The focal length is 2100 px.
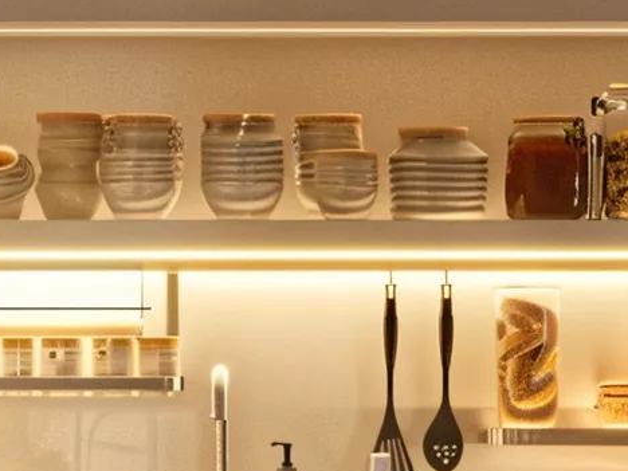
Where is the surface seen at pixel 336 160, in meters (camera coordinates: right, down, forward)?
(0.03, -0.11, 3.20)

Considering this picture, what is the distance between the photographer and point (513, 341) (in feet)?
11.2

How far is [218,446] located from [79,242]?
0.45 metres

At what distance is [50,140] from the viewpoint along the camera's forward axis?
321 cm

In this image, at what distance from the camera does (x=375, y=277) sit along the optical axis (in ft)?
11.4

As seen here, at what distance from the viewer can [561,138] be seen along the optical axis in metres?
3.23

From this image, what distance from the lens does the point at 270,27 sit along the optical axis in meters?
3.18

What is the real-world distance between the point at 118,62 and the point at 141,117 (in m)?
0.29

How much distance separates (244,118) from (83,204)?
0.92 ft

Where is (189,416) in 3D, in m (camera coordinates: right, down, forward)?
(-0.21, 0.30, 3.47)

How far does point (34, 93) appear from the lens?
3456 mm

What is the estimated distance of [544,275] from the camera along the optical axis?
3499 millimetres

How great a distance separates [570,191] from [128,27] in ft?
2.35

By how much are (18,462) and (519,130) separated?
0.99m

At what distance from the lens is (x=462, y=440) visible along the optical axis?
3457 millimetres

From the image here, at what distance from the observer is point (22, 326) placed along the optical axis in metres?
3.44

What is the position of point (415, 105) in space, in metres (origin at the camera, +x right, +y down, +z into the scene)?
(0.17, -0.21, 3.47)

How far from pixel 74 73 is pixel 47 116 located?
9.5 inches
